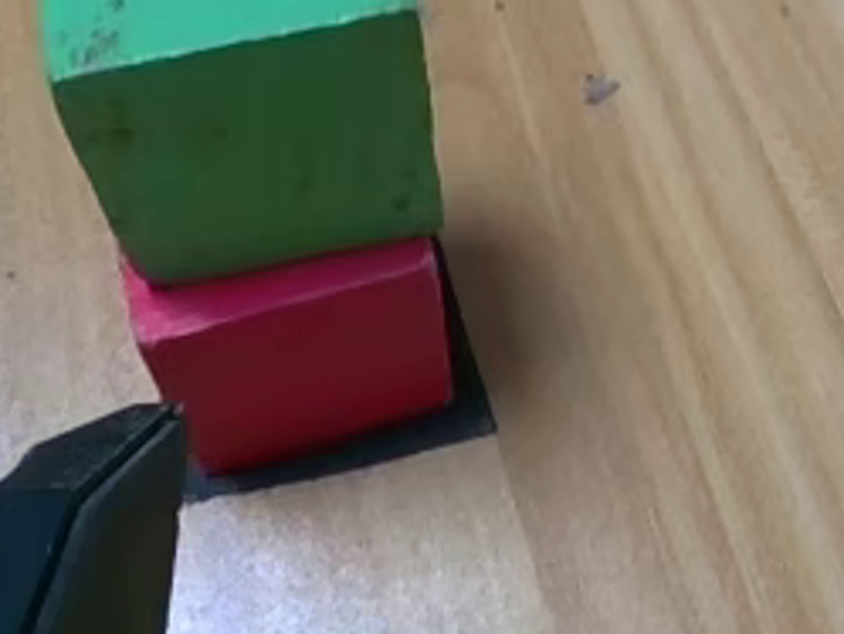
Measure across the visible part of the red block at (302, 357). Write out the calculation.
Real size ≈ 4.0 cm
Endpoints: (155, 371), (446, 344)
Size in the image = √((446 - 155)² + (371 - 344)²) = 292 px
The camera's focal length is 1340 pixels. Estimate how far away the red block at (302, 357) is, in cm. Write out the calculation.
Distance from the camera = focal length · real size / size in the image = 1340 · 4.0 / 292 = 18.4 cm
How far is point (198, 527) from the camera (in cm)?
19.7
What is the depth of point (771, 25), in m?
0.24
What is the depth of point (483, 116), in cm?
23.3
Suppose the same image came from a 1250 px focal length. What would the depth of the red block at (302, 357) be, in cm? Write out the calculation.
Distance from the camera = focal length · real size / size in the image = 1250 · 4.0 / 292 = 17.1 cm
